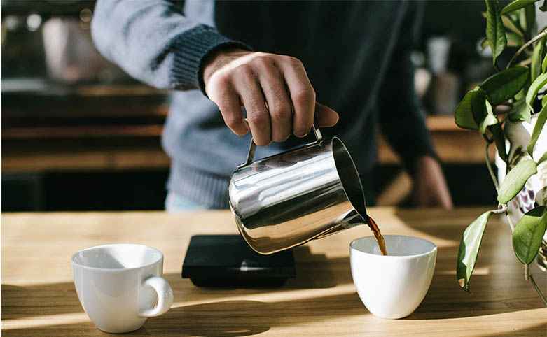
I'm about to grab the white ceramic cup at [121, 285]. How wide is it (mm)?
Around 92 mm, I'd say.
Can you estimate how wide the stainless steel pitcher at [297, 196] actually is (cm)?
Maybe 8 cm.
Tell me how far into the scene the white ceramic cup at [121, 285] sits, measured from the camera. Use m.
That's 0.69 m.
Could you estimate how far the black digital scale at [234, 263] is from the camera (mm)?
I'd estimate 802 mm.
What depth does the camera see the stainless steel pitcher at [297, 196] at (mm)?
I'd say 730 mm.
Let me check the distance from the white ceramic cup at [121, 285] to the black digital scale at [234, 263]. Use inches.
That's roughly 6 in.
